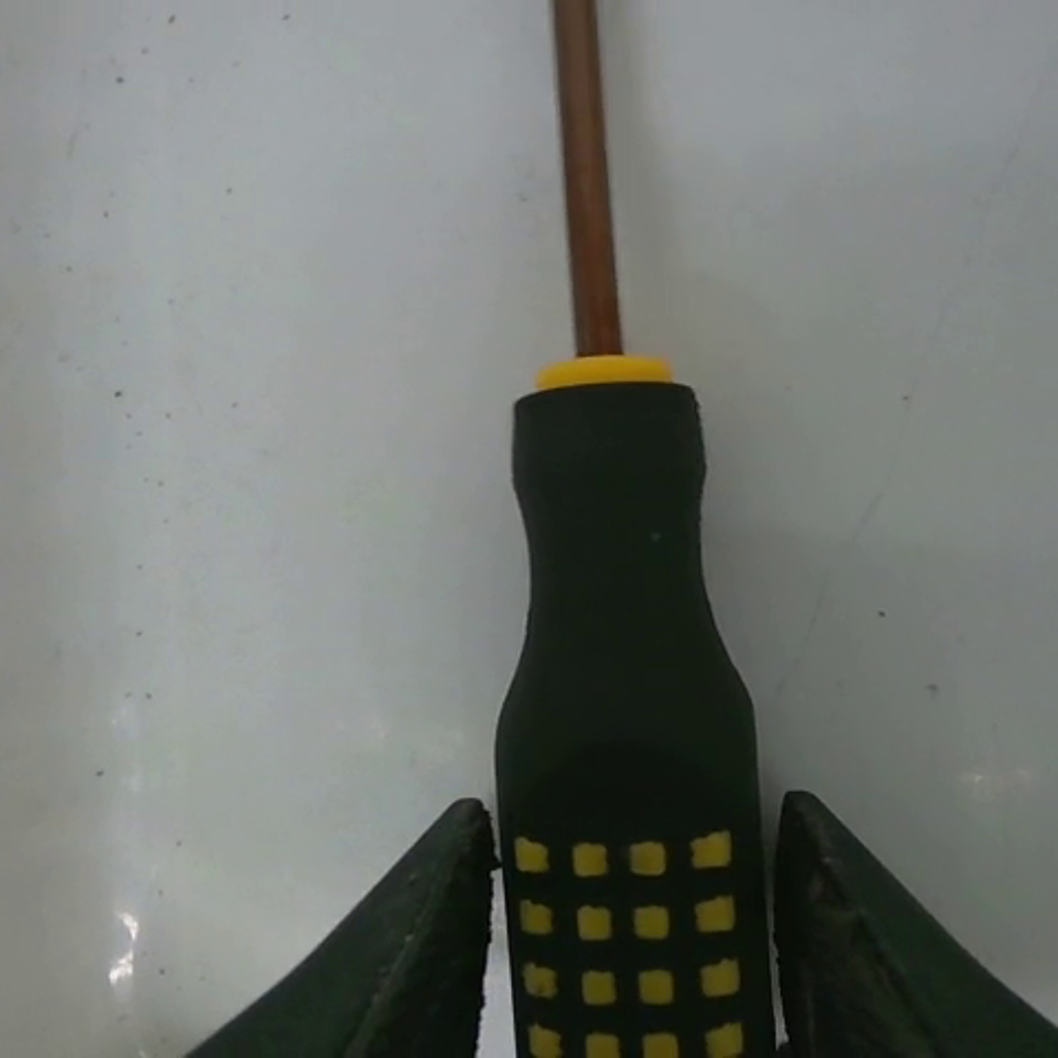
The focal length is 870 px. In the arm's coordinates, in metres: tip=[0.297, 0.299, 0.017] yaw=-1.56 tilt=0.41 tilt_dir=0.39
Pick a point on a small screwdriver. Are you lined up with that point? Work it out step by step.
Small screwdriver: at (624, 737)
Spot straight below the gripper: (634, 845)
Gap right in the image ≈ 0.002 m
Gap up in the image ≈ 0.017 m
Image right, in the arm's axes = (cos(yaw), sin(yaw)) = (cos(-1.56), sin(-1.56)) = (0.011, -1.000)
Image up, in the arm's axes = (-sin(yaw), cos(yaw)) = (1.000, 0.011)
Move = gap right * image right + gap up * image up = 0.002 * (0.011, -1.000) + 0.017 * (1.000, 0.011) = (0.017, -0.002) m
Goal = tip + move = (0.297, 0.299) + (0.017, -0.002) = (0.314, 0.297) m
Distance to move = sqrt(0.017^2 + (-0.002)^2) = 0.017 m
Lined up (within 0.02 m)? 0.017 < 0.02, so yes
